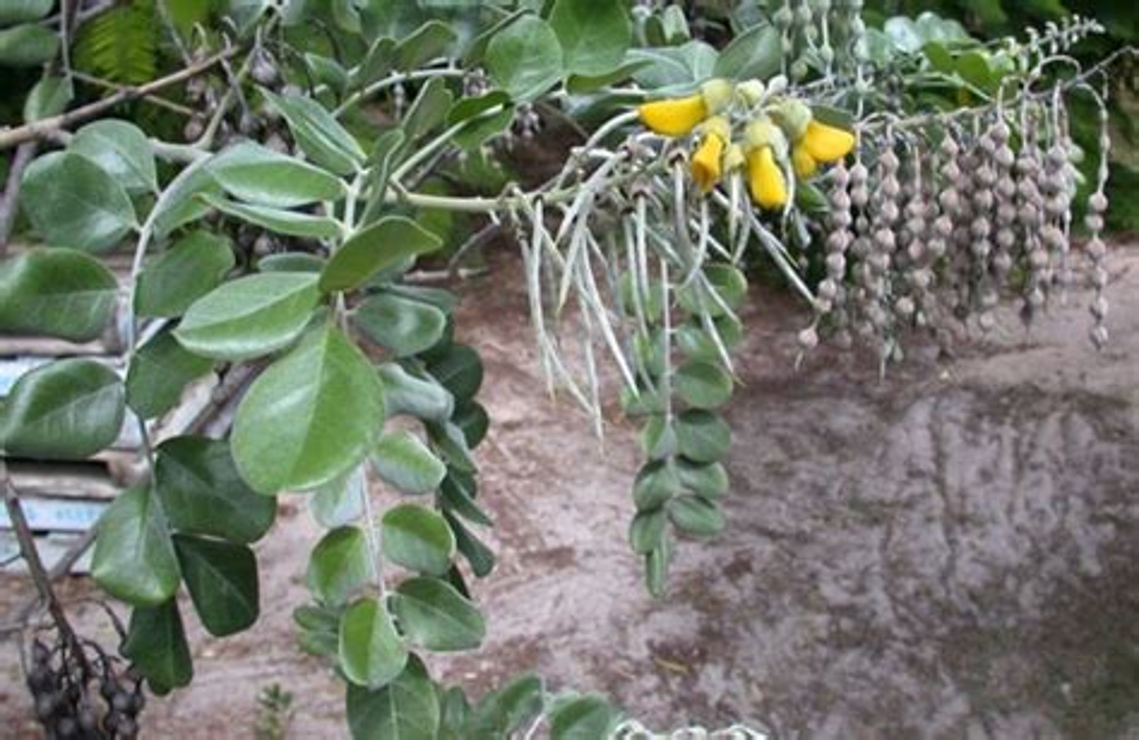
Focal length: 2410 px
Roughly how far is the seed pod cluster at 957,227 from the hanging seed pod at 1096,241 in the actual scene? (in inches) Tell me briefly. Approximately 2.4 in.
What length does the yellow flower at 686,109 have? (in inches) Tell me briefly. 1.2 in or so.
What's the real length of the hanging seed pod at 1096,241, longest dimension? (in inches) Tell me briefly. Looks like 4.0 in.
The green leaf at 308,416 width? (in inches) Tell me briefly. The green leaf at 308,416: about 1.5 in.
How long is the yellow flower cluster at 760,140? (in inches) Tell me briefly. Roughly 2.6 in at its longest.
